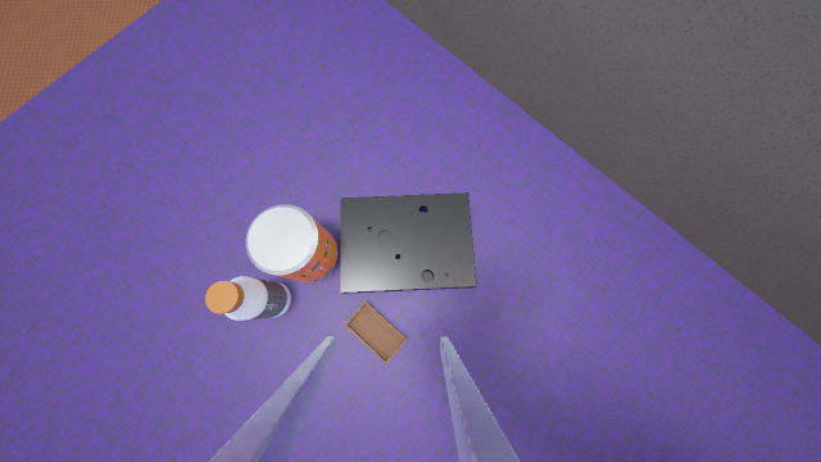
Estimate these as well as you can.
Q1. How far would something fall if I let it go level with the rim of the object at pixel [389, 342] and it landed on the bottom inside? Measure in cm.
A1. 1.0

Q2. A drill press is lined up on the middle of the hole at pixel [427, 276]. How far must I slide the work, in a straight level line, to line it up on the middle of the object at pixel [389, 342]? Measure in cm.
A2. 9.3

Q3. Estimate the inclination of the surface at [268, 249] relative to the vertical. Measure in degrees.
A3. 90

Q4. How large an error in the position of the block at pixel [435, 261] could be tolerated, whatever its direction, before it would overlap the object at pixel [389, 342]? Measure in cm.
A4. 1.1

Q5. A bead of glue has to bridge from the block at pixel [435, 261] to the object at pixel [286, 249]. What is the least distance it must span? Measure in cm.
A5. 0.8

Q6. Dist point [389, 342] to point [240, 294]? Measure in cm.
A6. 18.8

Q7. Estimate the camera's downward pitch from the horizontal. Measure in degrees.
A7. 78

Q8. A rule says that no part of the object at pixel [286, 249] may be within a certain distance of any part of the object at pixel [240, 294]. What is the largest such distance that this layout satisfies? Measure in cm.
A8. 1.4

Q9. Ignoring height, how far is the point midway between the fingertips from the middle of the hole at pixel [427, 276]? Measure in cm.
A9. 6.2

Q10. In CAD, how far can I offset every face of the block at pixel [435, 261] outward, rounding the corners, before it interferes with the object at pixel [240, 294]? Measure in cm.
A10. 6.9

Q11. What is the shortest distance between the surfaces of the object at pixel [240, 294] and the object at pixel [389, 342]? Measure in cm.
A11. 7.7

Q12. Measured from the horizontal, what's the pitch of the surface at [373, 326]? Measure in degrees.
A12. 0

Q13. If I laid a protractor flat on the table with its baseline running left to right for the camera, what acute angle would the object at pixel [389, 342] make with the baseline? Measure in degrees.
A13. 41

